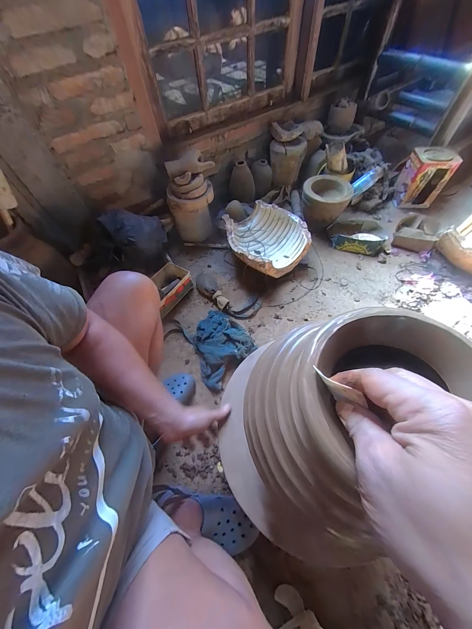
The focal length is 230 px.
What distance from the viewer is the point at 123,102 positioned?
0.791 metres

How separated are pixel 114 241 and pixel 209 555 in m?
0.890

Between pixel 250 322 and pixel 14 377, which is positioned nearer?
pixel 14 377

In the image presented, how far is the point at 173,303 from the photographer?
3.026ft

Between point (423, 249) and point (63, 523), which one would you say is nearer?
point (63, 523)

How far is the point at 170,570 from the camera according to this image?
0.952 ft

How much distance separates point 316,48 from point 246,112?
1.405ft

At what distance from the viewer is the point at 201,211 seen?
1.021 metres

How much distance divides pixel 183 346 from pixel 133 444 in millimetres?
528

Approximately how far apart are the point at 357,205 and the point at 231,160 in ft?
2.288

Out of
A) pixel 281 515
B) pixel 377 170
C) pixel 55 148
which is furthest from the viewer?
pixel 377 170

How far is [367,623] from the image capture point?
51.7 cm

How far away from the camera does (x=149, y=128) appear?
87.9 centimetres

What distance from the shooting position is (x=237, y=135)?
1092 millimetres

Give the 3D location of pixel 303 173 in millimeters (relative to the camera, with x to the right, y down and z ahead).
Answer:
(381, -802, 1290)

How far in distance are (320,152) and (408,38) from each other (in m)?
0.696

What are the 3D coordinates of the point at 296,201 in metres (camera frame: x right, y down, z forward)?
(0.325, -0.609, 1.227)

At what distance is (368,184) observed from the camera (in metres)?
1.121

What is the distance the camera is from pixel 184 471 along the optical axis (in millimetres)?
668

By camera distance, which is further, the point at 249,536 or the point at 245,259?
the point at 245,259

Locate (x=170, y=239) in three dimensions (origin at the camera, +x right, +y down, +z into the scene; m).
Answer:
(-0.324, -0.368, 1.122)

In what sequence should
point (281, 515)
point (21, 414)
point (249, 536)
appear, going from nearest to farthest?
point (21, 414), point (281, 515), point (249, 536)

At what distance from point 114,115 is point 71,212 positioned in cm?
38.4
